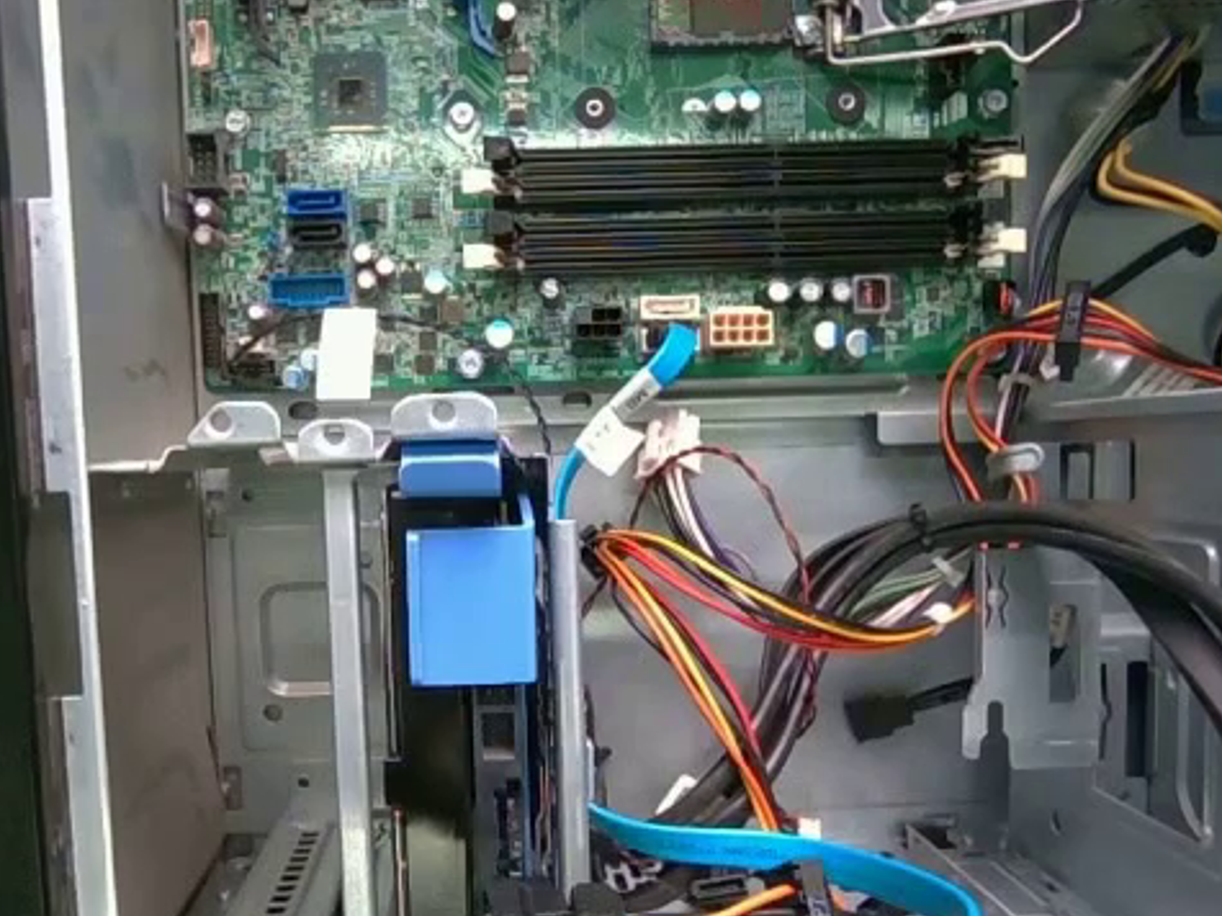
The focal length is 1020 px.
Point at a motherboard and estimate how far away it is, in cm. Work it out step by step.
Position in the image: (536, 132)
Edge pixels: (189, 146), (1009, 146)
Size in the image = 1009 - 189 = 820 px
Real size ≈ 23.7 cm
Depth = focal length × real size / size in the image = 1020 × 23.7 / 820 = 29.5 cm
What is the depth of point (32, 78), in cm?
15.1
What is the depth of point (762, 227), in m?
0.30
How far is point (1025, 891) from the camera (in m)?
0.29
